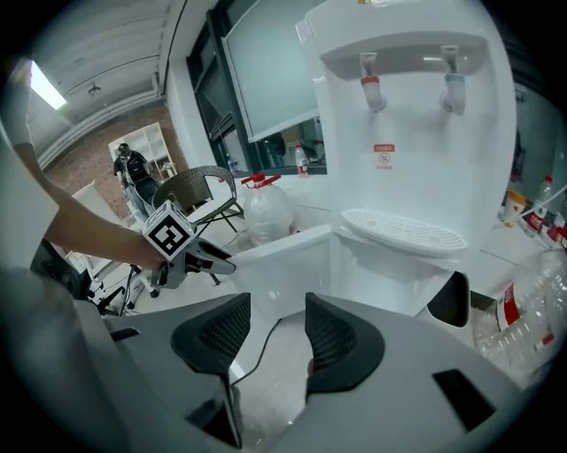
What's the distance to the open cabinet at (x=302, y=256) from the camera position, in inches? 13.4 inches
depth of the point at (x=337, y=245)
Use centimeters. 34.2 centimeters
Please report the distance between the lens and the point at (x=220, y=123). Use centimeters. 129.0 centimeters
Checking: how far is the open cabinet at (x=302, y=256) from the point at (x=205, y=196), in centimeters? 93.8 centimeters
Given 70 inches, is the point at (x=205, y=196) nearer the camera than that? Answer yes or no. yes
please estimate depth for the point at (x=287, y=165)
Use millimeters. 1199 millimeters
